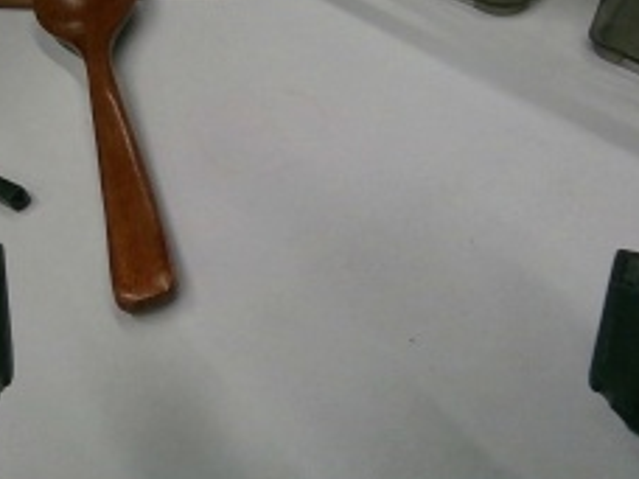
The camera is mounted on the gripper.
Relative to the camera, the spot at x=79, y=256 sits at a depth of 15.9 centimeters.
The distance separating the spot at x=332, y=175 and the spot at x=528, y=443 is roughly 8.3 centimeters.
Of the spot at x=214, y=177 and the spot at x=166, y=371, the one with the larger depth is the spot at x=214, y=177.
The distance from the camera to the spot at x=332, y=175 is 17.3 centimeters.
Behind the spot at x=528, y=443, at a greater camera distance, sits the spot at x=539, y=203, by 3.7 centimeters.
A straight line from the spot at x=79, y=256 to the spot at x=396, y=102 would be 10.4 centimeters long.
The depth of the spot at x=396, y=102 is 19.0 centimeters.
